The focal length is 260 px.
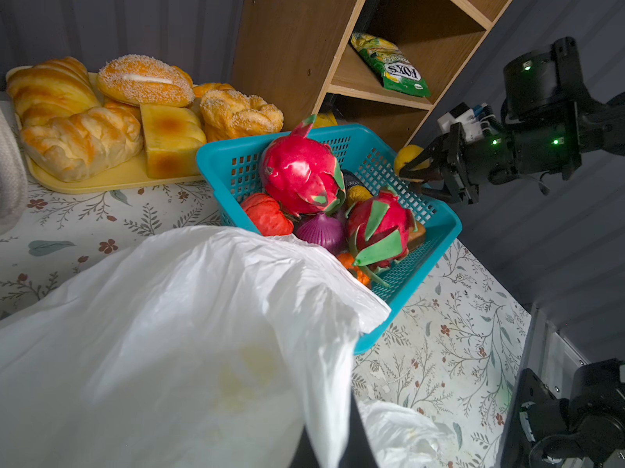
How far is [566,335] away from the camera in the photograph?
558 millimetres

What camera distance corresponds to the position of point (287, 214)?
0.353m

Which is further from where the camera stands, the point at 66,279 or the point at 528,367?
the point at 528,367

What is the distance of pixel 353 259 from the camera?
13.24 inches

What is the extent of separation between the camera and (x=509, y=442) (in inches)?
13.62

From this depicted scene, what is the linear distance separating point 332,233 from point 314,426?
0.303m

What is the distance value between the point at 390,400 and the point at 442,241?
0.217 metres

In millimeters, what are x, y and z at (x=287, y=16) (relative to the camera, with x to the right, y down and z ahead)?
(-35, -301, 392)

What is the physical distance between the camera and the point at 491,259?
2.048 feet

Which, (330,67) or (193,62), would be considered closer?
(330,67)

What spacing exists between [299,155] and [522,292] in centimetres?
63.5

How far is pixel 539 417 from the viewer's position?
0.355 metres

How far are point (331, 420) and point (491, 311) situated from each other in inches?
22.52

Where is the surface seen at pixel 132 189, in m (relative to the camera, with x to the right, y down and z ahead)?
(-0.229, -0.054, 0.355)

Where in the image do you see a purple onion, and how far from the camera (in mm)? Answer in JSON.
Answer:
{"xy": [321, 233], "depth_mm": 360}

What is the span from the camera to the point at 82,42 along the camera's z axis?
15.60 inches

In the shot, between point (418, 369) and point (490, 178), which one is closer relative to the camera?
point (490, 178)

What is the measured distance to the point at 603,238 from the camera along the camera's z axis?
470 millimetres
